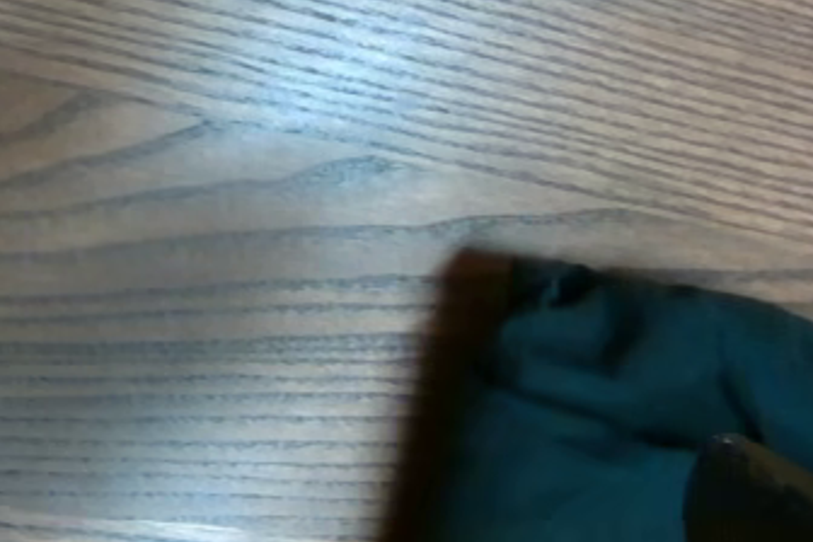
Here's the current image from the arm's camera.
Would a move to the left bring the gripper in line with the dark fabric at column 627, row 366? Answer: no
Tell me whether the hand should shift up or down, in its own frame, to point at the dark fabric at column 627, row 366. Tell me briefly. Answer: The gripper should go down.
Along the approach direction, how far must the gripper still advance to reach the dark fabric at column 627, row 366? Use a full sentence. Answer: The dark fabric at column 627, row 366 lies ahead of the gripper tips, along the gripper axis, by 4.6 inches.
